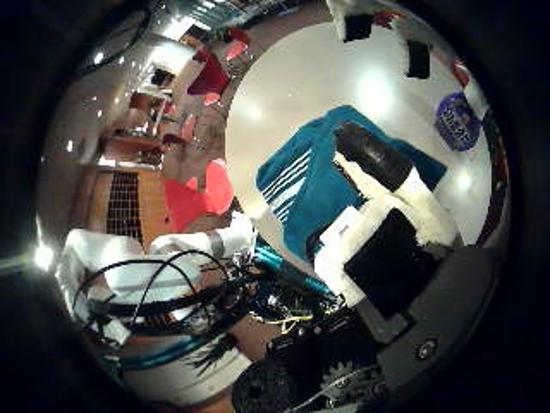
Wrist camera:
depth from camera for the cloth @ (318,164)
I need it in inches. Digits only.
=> 6.1
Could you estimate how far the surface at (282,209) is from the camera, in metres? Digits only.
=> 0.234
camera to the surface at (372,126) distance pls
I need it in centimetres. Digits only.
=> 13.3
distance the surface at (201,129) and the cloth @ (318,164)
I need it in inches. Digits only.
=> 105.4
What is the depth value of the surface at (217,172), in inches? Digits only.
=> 42.1
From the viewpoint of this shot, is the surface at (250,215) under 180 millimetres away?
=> Nope
